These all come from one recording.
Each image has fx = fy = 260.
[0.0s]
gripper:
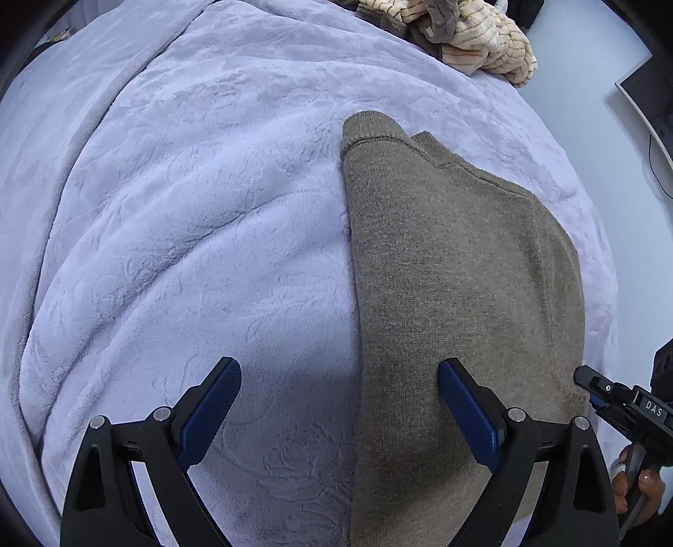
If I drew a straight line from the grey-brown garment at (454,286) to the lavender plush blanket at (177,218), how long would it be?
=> Approx. 14.9 cm.
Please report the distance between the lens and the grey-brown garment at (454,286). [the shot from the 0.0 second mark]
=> Approx. 11.5 cm.
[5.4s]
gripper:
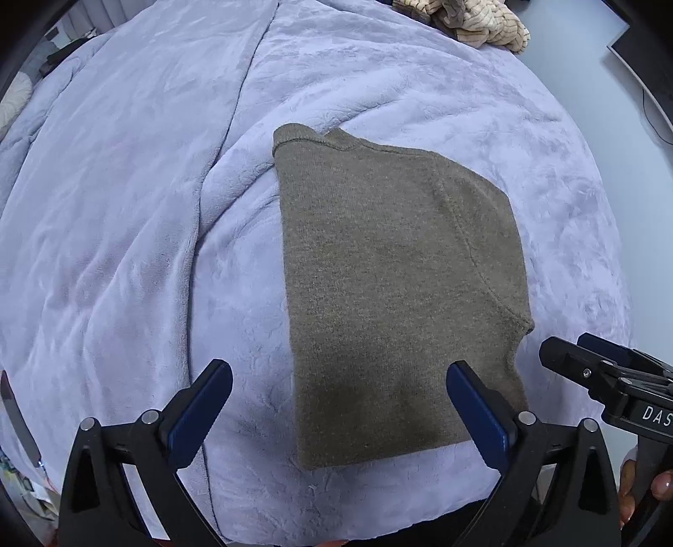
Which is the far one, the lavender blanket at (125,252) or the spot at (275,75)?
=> The spot at (275,75).
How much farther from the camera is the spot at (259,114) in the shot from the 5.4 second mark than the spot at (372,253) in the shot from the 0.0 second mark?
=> 11.7 cm.
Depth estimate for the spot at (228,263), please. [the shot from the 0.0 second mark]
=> Approx. 12.8 cm.
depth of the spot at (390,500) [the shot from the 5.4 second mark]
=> Approx. 16.8 cm.
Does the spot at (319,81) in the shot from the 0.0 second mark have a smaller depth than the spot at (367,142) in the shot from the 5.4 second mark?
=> Yes.
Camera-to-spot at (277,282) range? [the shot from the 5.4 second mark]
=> Approx. 21.4 cm.
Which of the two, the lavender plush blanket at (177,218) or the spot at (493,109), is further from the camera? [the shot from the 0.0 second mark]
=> The spot at (493,109).
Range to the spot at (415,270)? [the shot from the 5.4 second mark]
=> Approx. 19.5 cm.
